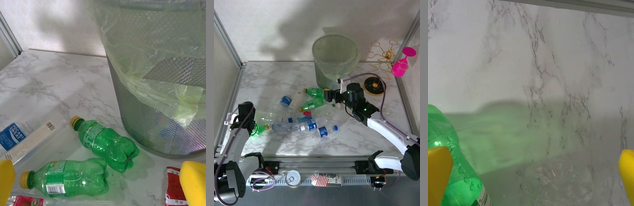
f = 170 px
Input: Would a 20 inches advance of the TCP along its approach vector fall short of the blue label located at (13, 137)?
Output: No
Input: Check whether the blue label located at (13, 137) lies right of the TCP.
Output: No
